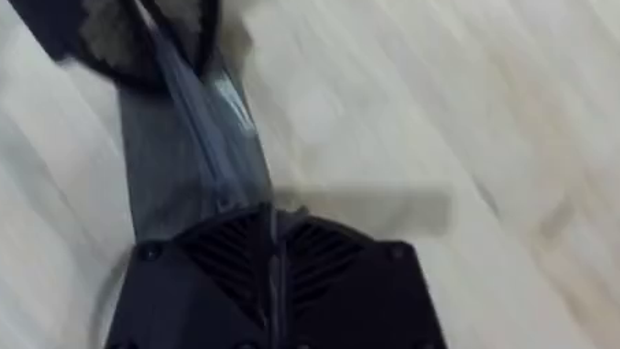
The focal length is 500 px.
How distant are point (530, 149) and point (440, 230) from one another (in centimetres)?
8.3

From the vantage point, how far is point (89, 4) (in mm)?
196

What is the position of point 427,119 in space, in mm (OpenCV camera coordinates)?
(78, -37, 345)

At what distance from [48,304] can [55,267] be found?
24mm

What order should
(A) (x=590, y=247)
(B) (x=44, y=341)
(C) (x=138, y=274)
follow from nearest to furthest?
(C) (x=138, y=274) → (B) (x=44, y=341) → (A) (x=590, y=247)

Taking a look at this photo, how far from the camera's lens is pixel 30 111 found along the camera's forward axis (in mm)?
314

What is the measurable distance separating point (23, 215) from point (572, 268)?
0.366 m

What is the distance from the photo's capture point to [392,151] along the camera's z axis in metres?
0.341

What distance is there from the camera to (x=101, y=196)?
0.318m

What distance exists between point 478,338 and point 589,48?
21.3 cm

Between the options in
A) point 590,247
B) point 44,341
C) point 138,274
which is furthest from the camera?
point 590,247

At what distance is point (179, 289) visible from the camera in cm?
13.3

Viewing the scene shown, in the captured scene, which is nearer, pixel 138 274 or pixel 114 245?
pixel 138 274

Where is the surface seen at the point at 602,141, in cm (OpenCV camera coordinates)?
(19.9, -2.2, 35.9)

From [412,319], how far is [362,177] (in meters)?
0.211

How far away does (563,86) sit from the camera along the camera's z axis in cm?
35.7

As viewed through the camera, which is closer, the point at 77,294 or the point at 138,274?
the point at 138,274

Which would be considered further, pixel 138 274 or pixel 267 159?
pixel 267 159

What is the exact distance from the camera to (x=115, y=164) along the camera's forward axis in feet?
1.049

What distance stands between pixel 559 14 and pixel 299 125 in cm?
19.6

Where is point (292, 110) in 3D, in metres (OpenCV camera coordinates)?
(-0.012, -0.043, 0.335)

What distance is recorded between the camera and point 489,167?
0.348 metres

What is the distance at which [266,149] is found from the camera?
33.2 cm
